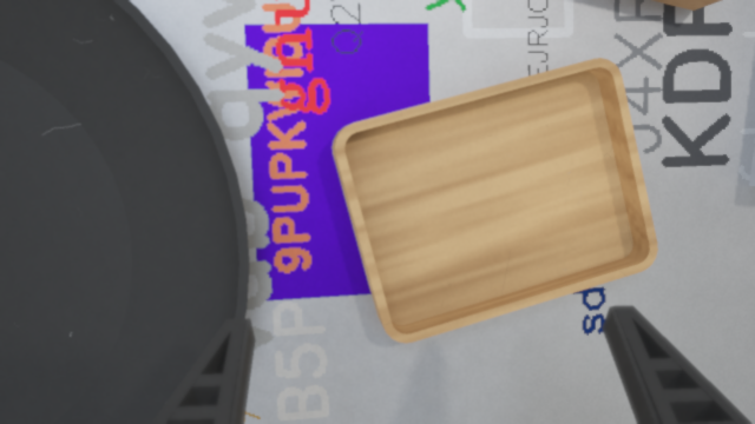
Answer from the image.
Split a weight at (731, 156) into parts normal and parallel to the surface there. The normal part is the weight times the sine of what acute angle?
90 degrees

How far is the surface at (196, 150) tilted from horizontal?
23 degrees

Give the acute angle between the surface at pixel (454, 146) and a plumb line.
90 degrees

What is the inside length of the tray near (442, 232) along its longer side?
0.07 m

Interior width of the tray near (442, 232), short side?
0.05 m

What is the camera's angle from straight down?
10 degrees

